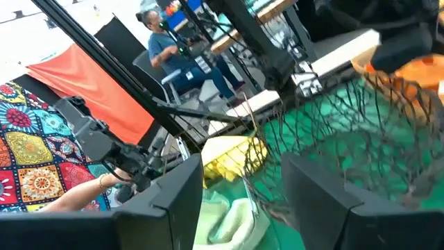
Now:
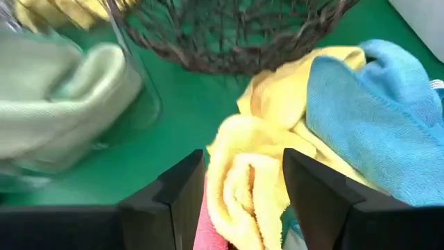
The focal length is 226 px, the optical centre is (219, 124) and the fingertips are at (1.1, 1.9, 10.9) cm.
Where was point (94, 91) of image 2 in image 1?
[235, 236]
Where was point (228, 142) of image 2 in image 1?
out of view
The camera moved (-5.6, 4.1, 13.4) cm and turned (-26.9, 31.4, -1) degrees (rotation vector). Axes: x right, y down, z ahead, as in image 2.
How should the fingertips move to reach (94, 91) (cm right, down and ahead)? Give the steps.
In image 1: (235, 236)
Lens distortion: small, but the point shifts too little to triangulate reliably
Depth by eye ~ 26.0 cm
Right of the camera = (x - centre x) * depth / focal length = (94 - 219) * 26.0 / 226 = -14.4 cm
Down from the camera = (y - centre y) * depth / focal length = (91 - 124) * 26.0 / 226 = -3.8 cm
Offset = (right, down, depth) - fingertips = (-14.4, -3.8, 26.0) - (1.1, 1.9, 10.9) = (-15.5, -5.7, 15.1) cm
Between the fingers? no
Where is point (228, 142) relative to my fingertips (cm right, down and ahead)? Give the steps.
In image 1: out of view, so can't triangulate
Depth by eye ~ 20.2 cm
Right of the camera = (x - centre x) * depth / focal length = (228 - 219) * 20.2 / 226 = 0.8 cm
Down from the camera = (y - centre y) * depth / focal length = (142 - 124) * 20.2 / 226 = 1.6 cm
Offset = (right, down, depth) - fingertips = (0.8, 1.6, 20.2) - (1.1, 1.9, 10.9) = (-0.3, -0.3, 9.3) cm
Between the fingers? no
